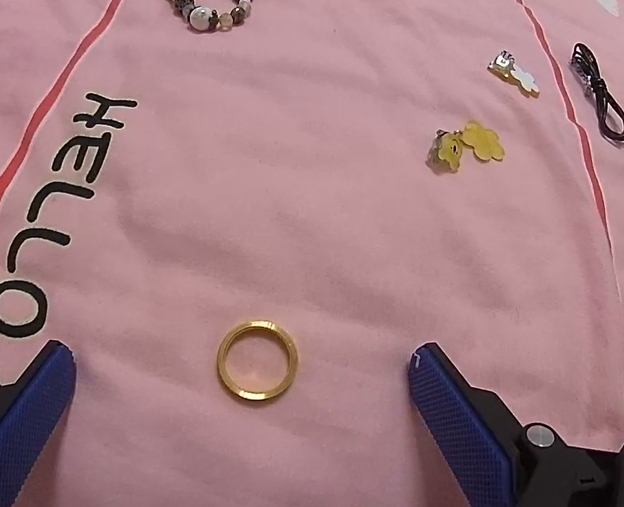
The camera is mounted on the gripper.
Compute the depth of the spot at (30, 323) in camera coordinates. 103 mm
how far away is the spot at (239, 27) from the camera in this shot 170 mm
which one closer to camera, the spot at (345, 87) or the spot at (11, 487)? the spot at (11, 487)
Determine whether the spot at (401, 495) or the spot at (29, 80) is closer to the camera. the spot at (401, 495)
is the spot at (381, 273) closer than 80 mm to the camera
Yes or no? no
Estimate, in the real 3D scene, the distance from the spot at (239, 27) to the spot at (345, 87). 59 mm
